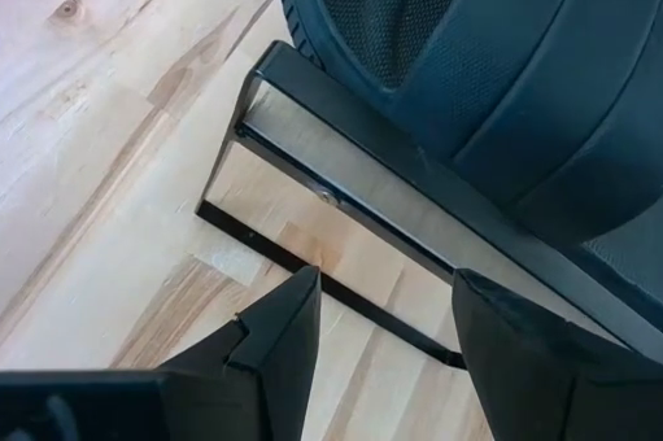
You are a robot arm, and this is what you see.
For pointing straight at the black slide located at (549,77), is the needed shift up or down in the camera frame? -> Up.
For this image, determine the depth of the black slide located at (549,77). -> About 9.4 cm.
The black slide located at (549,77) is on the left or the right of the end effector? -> Right.
